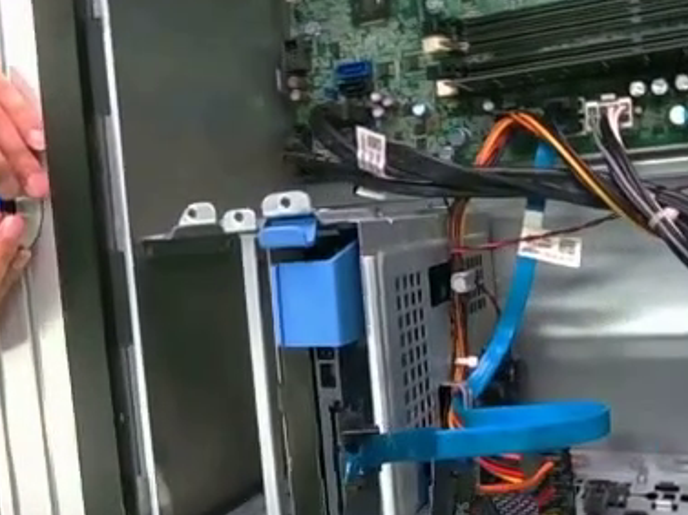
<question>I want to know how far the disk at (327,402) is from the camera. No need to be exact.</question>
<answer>0.23 meters</answer>
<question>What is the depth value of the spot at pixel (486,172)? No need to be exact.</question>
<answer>0.28 meters</answer>
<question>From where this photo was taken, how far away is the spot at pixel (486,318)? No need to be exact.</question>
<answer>0.31 meters</answer>
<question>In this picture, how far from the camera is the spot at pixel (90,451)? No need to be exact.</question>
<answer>0.25 meters</answer>
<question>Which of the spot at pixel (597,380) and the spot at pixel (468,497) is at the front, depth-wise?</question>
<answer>the spot at pixel (468,497)</answer>
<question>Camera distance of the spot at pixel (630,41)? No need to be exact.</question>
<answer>0.30 meters</answer>
